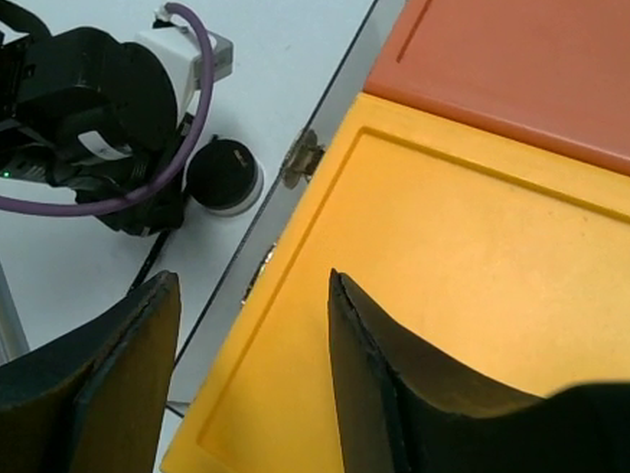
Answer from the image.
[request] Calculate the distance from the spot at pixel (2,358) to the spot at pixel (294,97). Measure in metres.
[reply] about 0.356 m
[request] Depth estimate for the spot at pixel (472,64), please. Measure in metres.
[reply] about 0.224 m
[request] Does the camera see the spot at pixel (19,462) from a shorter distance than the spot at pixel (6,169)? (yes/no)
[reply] yes
